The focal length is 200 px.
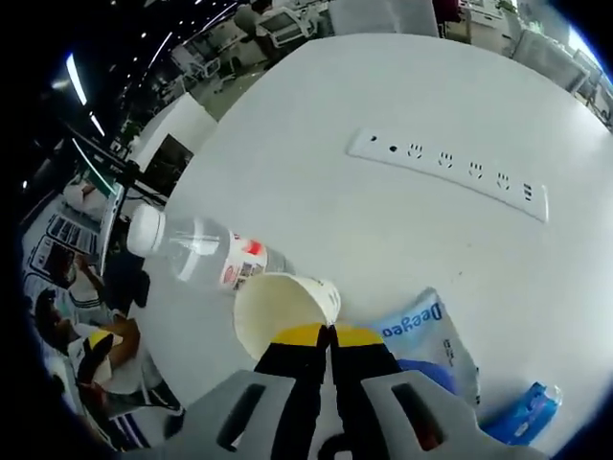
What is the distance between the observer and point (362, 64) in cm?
36.2

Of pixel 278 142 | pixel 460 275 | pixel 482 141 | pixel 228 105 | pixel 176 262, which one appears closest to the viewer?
pixel 176 262

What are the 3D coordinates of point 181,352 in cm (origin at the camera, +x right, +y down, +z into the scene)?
(-27.1, 22.8, 26.7)

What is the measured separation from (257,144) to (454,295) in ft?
1.333

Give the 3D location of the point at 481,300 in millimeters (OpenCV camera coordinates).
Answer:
(169, 71, 157)

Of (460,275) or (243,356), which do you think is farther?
(243,356)

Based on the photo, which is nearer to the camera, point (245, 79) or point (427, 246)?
point (427, 246)

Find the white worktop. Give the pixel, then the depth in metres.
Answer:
[402,230], 0.214 metres

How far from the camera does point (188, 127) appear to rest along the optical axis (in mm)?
1235

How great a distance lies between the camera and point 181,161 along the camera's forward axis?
52.87 inches

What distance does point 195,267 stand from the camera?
0.413 ft

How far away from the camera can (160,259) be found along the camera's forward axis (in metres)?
0.372

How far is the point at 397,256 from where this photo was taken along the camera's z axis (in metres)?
0.207

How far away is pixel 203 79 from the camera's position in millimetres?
2843

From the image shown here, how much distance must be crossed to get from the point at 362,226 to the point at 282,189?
0.136 meters

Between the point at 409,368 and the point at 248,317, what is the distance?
0.504 ft

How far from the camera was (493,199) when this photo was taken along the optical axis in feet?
0.598

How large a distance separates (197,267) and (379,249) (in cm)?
17.9
